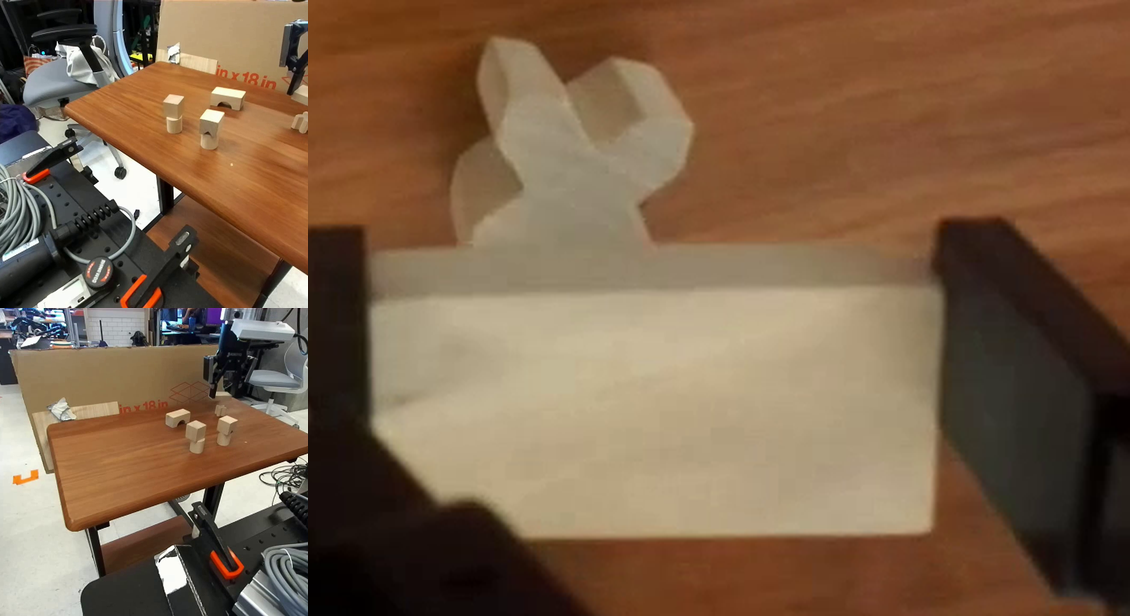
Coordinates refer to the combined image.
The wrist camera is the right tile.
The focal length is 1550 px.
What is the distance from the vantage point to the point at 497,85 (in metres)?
0.201

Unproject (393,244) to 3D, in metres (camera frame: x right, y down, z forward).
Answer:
(-0.047, -0.009, 0.223)

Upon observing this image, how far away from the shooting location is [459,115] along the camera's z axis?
8.52 inches

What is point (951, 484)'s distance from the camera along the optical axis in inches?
10.14

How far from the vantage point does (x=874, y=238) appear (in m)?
0.239

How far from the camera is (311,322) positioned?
5.33 inches

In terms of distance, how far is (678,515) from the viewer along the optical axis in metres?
0.179

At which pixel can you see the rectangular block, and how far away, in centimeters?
[652,394], 17.4 centimeters

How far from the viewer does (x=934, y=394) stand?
0.578 ft

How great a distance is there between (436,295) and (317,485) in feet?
0.196

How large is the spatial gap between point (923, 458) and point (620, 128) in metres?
0.054

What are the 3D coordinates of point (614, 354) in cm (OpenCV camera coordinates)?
(-1.2, 0.5, 17.2)

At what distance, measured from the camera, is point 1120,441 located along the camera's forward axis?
0.457 feet

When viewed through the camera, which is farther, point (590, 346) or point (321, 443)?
point (590, 346)

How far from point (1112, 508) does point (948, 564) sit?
127mm
